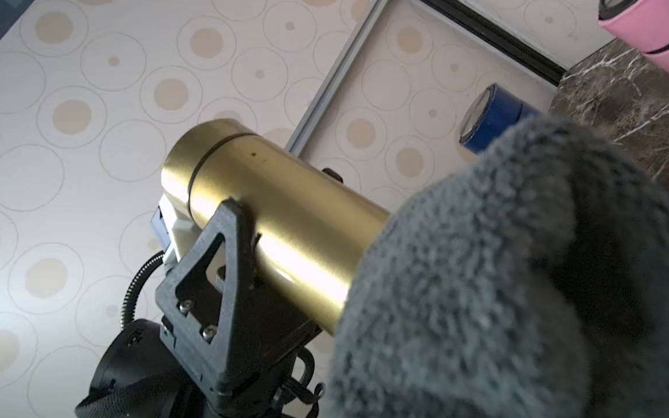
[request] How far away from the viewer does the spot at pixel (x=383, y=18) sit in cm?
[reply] 77.8 cm.
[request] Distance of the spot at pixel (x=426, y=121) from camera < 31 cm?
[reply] No.
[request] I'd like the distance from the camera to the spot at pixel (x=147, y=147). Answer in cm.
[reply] 75.4 cm.
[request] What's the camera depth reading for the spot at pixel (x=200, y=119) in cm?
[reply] 75.9 cm.
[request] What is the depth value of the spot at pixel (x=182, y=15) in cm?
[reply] 76.8 cm.
